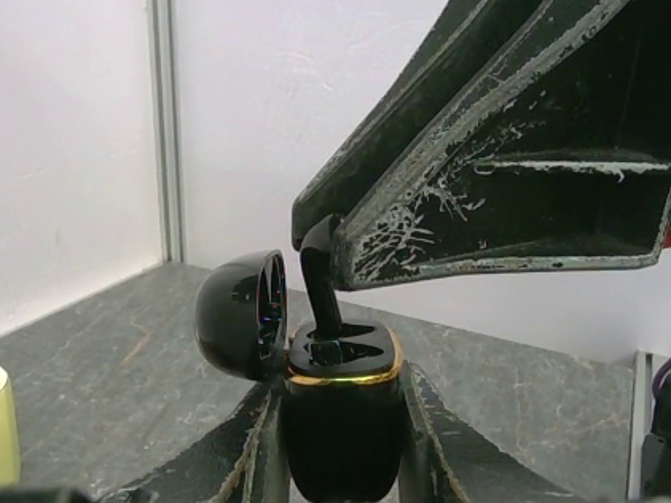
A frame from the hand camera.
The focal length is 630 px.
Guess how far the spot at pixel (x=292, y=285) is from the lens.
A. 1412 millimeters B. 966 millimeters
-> B.
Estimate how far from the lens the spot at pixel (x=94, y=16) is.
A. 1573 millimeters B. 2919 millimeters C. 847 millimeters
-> C.
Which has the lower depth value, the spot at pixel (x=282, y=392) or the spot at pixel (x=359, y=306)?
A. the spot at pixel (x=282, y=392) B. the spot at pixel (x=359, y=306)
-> A.
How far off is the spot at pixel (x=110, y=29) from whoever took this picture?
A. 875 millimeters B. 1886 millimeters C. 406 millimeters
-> A.
